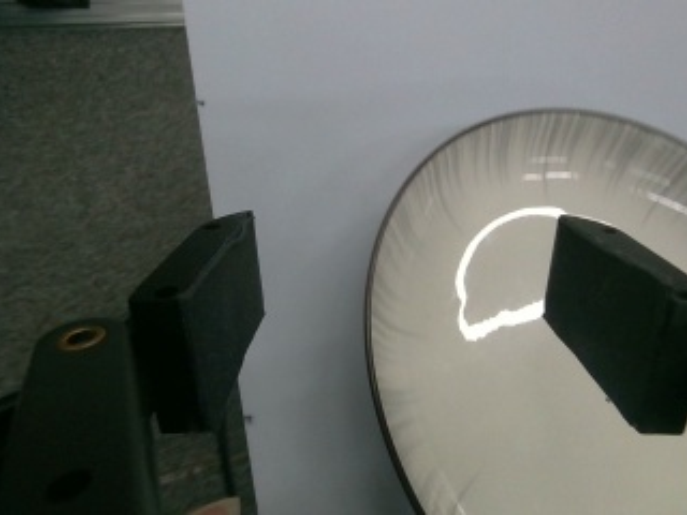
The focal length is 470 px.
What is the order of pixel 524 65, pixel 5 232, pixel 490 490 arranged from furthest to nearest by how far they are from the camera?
pixel 5 232 → pixel 524 65 → pixel 490 490

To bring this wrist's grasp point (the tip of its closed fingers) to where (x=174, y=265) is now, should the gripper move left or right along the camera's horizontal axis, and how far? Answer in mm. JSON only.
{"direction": "left", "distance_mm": 41}

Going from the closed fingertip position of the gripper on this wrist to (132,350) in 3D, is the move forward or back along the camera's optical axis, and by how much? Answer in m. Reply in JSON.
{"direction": "back", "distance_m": 0.036}

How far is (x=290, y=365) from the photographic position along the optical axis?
154mm

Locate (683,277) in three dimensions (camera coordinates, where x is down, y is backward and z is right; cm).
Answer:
(0.3, -7.5, 5.8)

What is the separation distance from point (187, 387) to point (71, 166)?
0.98 metres

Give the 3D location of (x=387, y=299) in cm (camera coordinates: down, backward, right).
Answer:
(1.4, -15.5, 1.5)

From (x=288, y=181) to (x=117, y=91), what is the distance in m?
0.98

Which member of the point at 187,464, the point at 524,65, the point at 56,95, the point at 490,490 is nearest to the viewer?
the point at 490,490

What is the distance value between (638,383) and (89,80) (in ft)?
3.78

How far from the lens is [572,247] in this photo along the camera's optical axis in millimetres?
97

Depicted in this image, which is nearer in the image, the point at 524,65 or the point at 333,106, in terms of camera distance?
the point at 333,106

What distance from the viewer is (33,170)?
89.3 centimetres

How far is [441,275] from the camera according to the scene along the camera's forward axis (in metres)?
0.17

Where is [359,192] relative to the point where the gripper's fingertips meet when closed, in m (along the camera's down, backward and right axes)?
(-0.021, -0.078, -0.005)

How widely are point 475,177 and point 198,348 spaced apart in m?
0.13

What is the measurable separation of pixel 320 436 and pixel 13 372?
0.80 m

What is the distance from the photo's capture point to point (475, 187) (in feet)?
0.57

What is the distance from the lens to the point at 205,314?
8.0 centimetres

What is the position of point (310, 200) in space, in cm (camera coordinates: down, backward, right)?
(-2.2, -18.0, -1.2)

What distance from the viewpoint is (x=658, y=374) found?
0.241 feet

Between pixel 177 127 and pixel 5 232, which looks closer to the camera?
pixel 5 232

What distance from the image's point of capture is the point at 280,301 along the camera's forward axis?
16.2 cm

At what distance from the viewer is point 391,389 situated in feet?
0.47

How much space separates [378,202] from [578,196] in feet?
0.27

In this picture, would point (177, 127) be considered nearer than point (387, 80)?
No

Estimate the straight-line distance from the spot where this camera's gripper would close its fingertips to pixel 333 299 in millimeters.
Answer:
63
